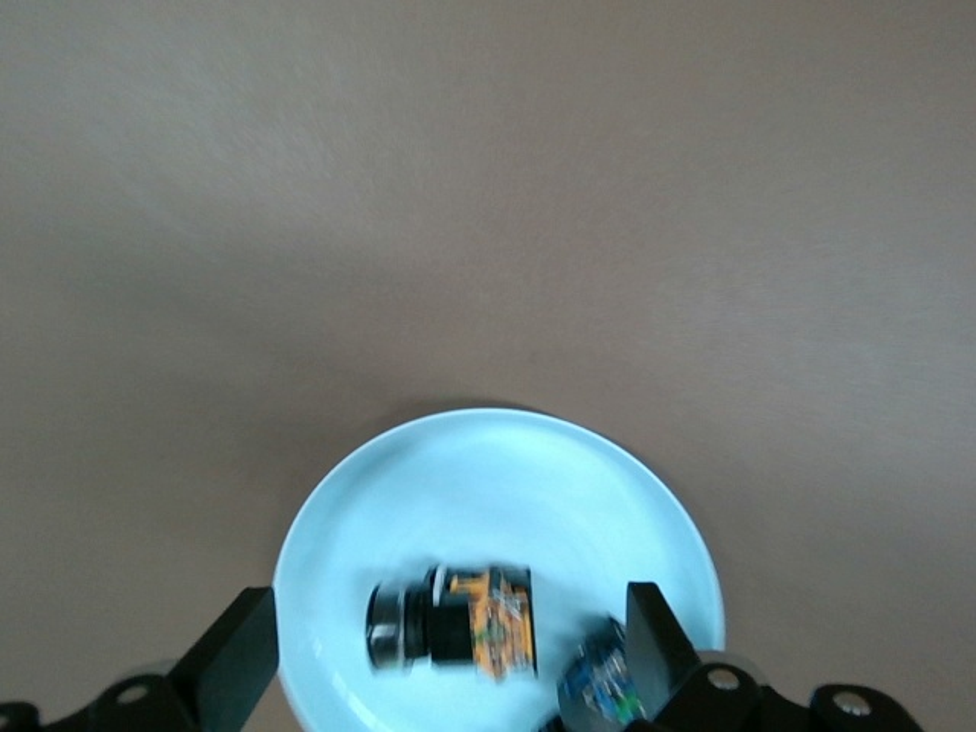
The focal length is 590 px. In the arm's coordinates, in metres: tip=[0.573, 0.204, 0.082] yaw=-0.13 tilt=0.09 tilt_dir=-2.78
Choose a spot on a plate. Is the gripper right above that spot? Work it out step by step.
Plate: pixel (488, 488)
Where the gripper would land: (484, 492)
Gap right in the picture ≈ 0.001 m
Gap up in the picture ≈ 0.001 m
Picture right, in the arm's axes = (cos(yaw), sin(yaw)) = (cos(-0.13), sin(-0.13)) = (0.992, -0.130)
Picture up, in the arm's axes = (-sin(yaw), cos(yaw)) = (0.130, 0.992)
Move = gap right · picture right + gap up · picture up = 0.001 · (0.992, -0.130) + 0.001 · (0.130, 0.992) = (0.001, 0.001) m
New position = tip + move = (0.573, 0.204) + (0.001, 0.001) = (0.574, 0.205) m
Length of the move = √(0.001² + 0.001²) = 0.001 m
Lined up (within 0.02 m)? 0.001 < 0.02, so yes
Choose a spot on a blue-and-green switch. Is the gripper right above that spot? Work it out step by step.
Blue-and-green switch: pixel (598, 680)
Where the gripper would land: (484, 492)
Gap right in the picture ≈ 0.045 m
Gap up in the picture ≈ -0.070 m
Picture right, in the arm's axes = (cos(yaw), sin(yaw)) = (cos(-0.13), sin(-0.13)) = (0.992, -0.130)
Picture up, in the arm's axes = (-sin(yaw), cos(yaw)) = (0.130, 0.992)
Move = gap right · picture right + gap up · picture up = 0.045 · (0.992, -0.130) + (-0.070) · (0.130, 0.992) = (0.036, -0.075) m
New position = tip + move = (0.573, 0.204) + (0.036, -0.075) = (0.609, 0.129) m
Length of the move = √(0.036² + (-0.075)²) = 0.083 m
Lined up (within 0.02 m)? 0.083 ≥ 0.02, so no
